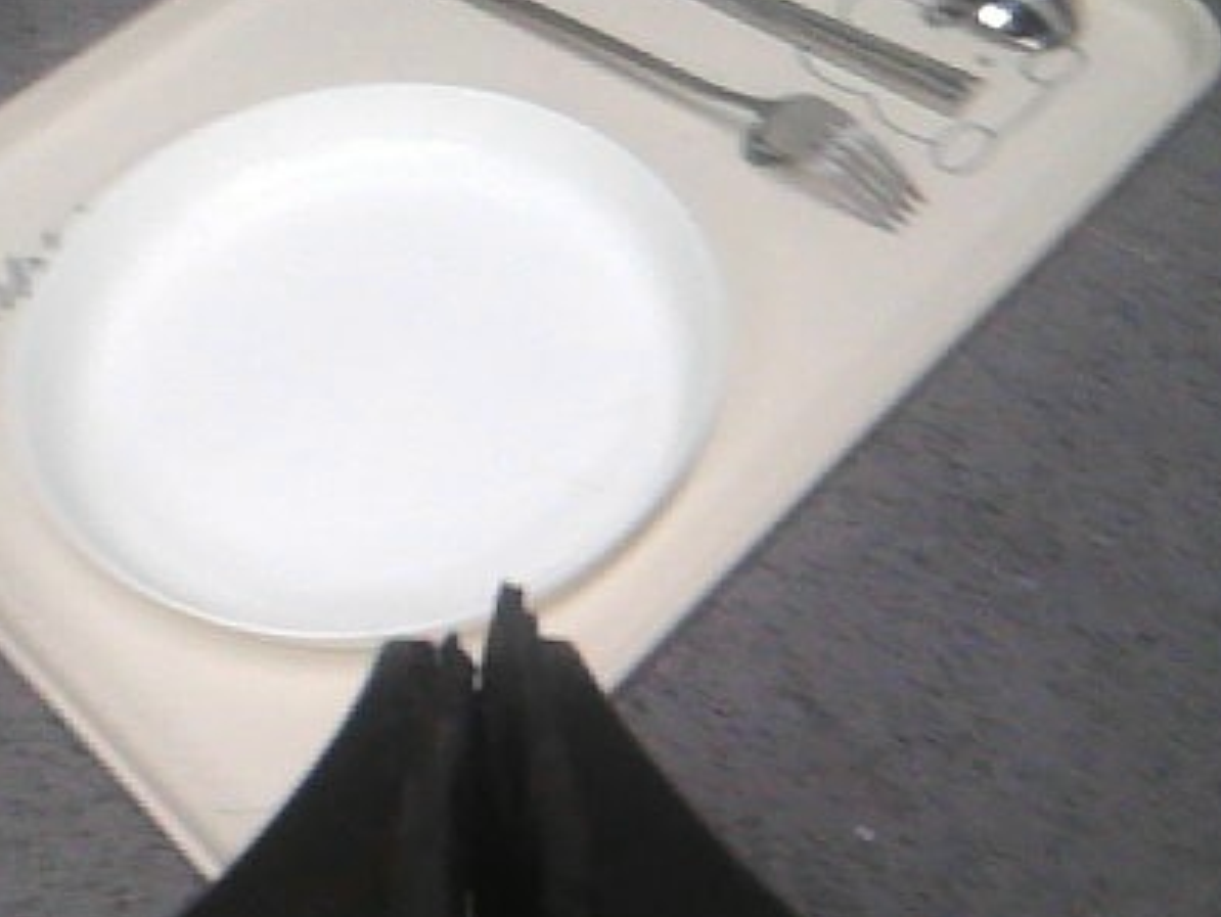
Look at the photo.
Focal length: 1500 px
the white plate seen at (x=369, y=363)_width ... 18.1 cm
